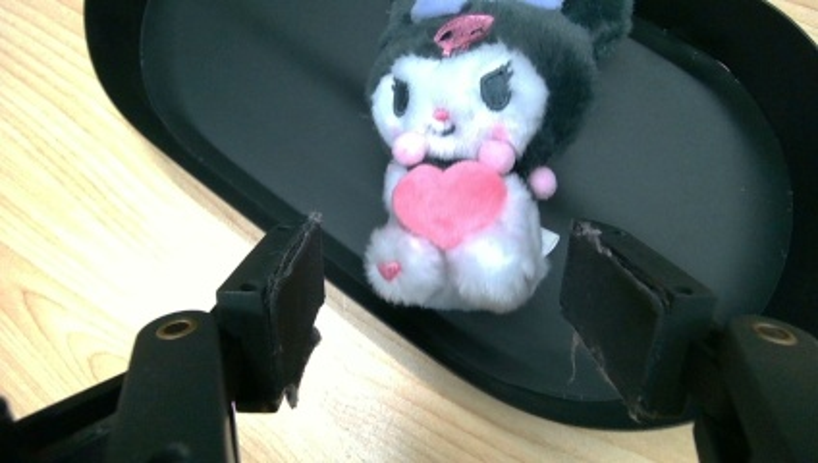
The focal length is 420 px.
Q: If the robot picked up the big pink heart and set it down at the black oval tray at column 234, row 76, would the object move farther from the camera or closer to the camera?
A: farther
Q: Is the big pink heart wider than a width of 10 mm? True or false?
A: True
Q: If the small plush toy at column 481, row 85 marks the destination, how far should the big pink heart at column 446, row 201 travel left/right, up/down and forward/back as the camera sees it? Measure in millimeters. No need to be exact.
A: 10 right, then 33 up, then 6 forward
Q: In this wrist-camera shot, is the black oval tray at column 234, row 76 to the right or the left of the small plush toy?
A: left
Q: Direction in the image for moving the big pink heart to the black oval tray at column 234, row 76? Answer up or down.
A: up
